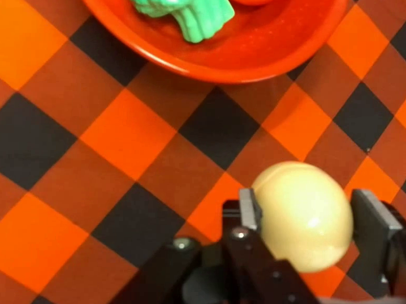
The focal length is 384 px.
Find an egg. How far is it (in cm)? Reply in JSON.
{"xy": [305, 222], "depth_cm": 15.0}
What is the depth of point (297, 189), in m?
0.16
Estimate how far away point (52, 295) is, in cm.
21.3
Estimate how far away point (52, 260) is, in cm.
21.3
